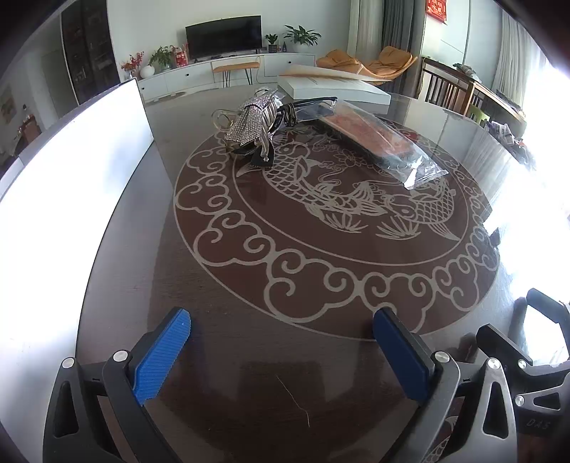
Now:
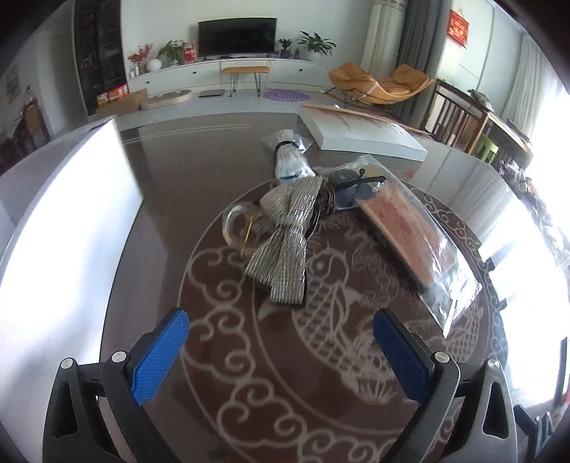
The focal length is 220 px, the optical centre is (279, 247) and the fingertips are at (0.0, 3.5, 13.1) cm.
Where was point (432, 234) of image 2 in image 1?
[385, 132]
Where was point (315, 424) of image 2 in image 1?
[283, 244]
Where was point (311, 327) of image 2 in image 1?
[278, 178]
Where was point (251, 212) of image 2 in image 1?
[231, 116]
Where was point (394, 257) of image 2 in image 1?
[349, 143]
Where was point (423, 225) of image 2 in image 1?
[376, 127]
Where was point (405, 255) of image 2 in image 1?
[357, 140]
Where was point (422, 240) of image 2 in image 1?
[375, 134]
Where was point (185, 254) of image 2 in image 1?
[185, 156]
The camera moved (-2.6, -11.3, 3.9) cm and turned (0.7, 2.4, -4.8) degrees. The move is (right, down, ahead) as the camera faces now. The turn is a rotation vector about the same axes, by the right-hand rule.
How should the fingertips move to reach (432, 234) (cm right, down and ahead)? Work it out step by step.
Match in image 1: (385, 132)
Lens distortion: too large to triangulate
Depth ≈ 18.8 cm
Right of the camera ≈ 15.9 cm
Down from the camera ≈ -1.4 cm
Offset = (right, down, depth) - fingertips = (15.9, -1.4, 18.8) - (0.0, 3.5, 13.1) = (15.9, -4.9, 5.7) cm
Between the fingers? no
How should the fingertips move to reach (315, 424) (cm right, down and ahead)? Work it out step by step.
Match in image 1: (283, 244)
Lens distortion: too large to triangulate
Depth ≈ 10.5 cm
Right of the camera ≈ 2.3 cm
Down from the camera ≈ 11.2 cm
Offset = (right, down, depth) - fingertips = (2.3, 11.2, 10.5) - (0.0, 3.5, 13.1) = (2.3, 7.7, -2.6) cm
Between the fingers? no
